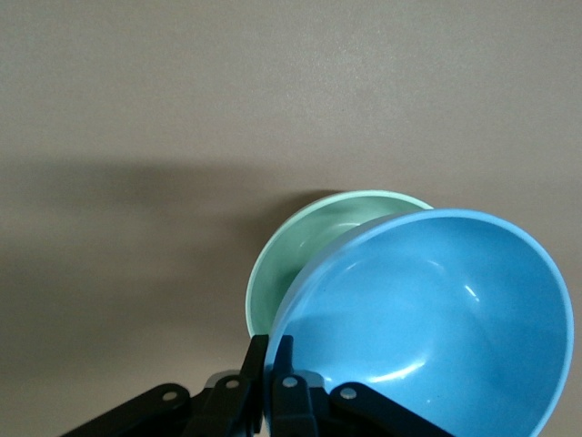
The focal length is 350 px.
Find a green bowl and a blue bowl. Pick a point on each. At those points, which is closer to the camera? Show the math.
Green bowl: pixel (316, 225), depth ≈ 22.3 cm
Blue bowl: pixel (439, 309), depth ≈ 16.1 cm
Depths: 16.1 < 22.3
Closer: blue bowl
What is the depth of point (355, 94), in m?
0.224
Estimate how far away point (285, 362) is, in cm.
13.4
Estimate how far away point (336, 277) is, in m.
0.153
